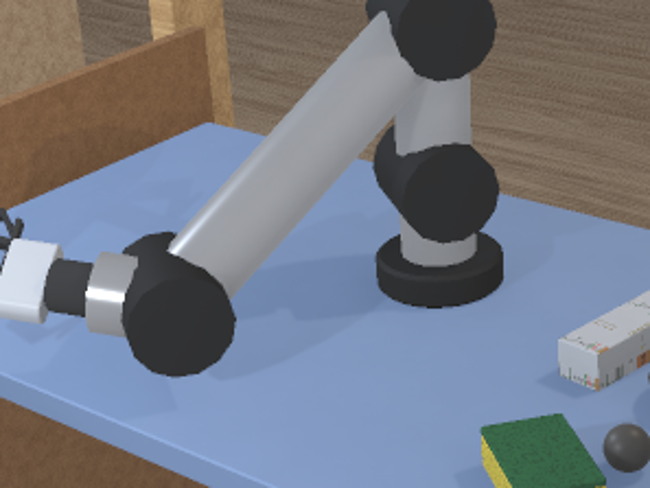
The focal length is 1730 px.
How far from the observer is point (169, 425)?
1539 millimetres

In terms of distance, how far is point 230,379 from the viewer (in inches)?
63.32

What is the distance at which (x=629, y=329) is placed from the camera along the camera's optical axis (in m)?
1.56

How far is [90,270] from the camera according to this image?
1572 millimetres

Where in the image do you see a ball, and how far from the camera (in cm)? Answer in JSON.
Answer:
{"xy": [627, 447], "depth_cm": 139.0}

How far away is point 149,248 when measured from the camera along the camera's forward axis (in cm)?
157.6

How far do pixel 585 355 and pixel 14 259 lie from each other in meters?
0.53

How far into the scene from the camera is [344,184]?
6.632ft

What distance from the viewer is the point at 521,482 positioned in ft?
4.41

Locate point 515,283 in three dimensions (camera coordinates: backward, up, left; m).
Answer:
(-1.748, -0.040, -0.193)

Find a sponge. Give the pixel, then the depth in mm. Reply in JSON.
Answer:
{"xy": [543, 473], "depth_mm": 1354}

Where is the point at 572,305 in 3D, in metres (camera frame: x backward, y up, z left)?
(-1.694, -0.060, -0.242)

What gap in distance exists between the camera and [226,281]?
155.9 centimetres
